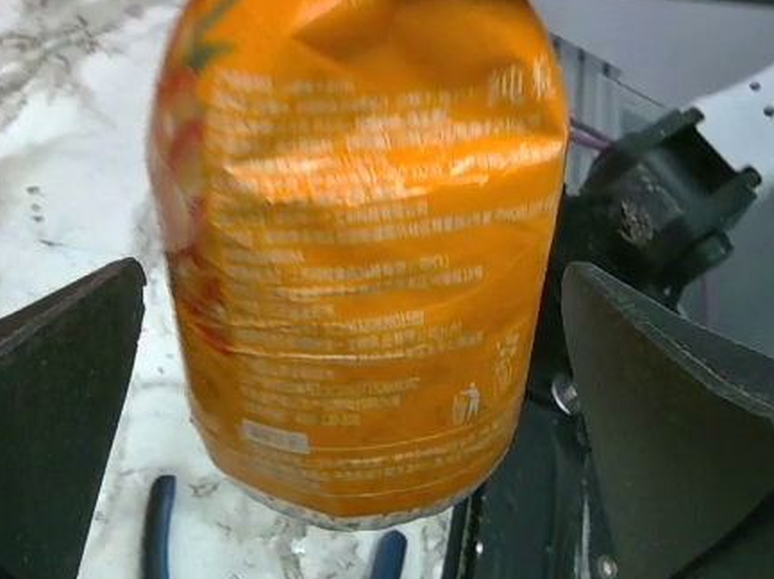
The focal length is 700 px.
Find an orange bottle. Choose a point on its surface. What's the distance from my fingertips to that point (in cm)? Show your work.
Where the fingertips would meet: pixel (351, 279), depth ~ 14.9 cm
Orange bottle: pixel (360, 118), depth ~ 9.6 cm
Ahead = object depth - fingertip depth = 9.6 - 14.9 = -5.3 cm
Right of the fingertips ~ 0.4 cm
Down from the fingertips ~ -2.9 cm
Straight-line distance = sqrt(ahead**2 + right**2 + down**2) = sqrt((-5.3)**2 + 0.4**2 + (-2.9)**2) = 6.1 cm
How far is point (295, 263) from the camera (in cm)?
9.8
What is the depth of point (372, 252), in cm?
9.9
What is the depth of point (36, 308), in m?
0.115
